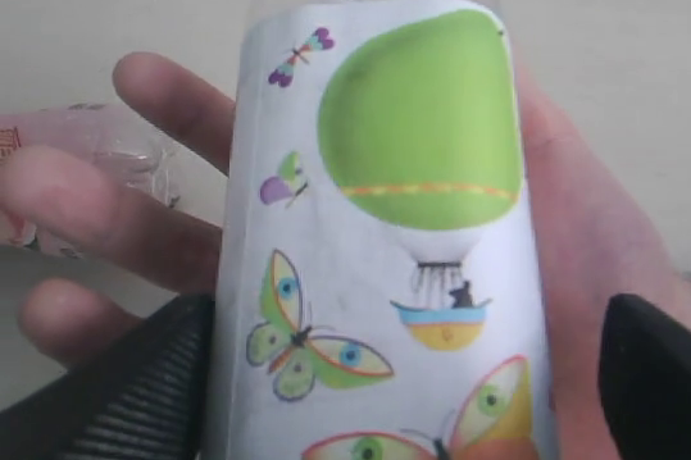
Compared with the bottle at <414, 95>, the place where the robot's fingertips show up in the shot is lower.
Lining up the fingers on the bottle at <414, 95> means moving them 0.00 metres left and 0.05 metres up.
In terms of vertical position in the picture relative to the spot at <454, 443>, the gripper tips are further up.
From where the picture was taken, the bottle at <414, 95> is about 0.10 metres away.
